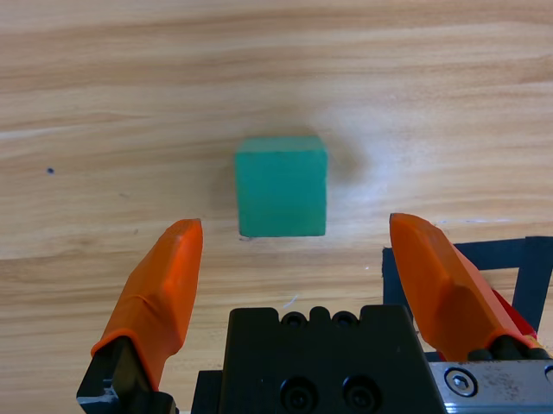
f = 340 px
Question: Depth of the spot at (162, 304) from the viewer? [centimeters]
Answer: Approximately 9.6 cm.

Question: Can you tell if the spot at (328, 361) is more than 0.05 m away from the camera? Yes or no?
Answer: yes

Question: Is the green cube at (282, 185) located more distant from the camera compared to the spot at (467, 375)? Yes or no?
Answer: yes

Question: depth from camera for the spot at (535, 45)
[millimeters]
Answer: Roughly 162 mm from the viewpoint.

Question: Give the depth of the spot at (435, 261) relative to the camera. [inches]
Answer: The spot at (435, 261) sits about 4.1 in away.

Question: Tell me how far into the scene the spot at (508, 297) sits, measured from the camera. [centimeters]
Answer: I'd say 21.3 cm.

